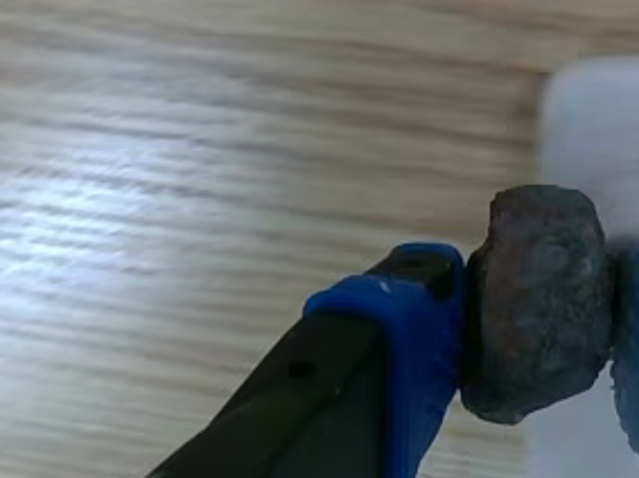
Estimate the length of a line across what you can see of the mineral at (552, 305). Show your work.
Real span ≈ 2.0 cm
Edges: (470, 301), (612, 309)
Span in the image = √((612 − 470)² + (309 − 301)²) = 142 px
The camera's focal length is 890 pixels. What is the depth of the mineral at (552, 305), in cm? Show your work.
Depth = focal length × real span ÷ span in the image = 890 × 2.0 ÷ 142 = 12.5 cm
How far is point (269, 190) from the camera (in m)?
0.136
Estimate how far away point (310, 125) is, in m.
0.130
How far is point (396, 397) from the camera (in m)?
0.112
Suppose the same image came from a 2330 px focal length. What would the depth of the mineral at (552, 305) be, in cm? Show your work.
Depth = focal length × real span ÷ span in the image = 2330 × 2.0 ÷ 142 = 32.8 cm
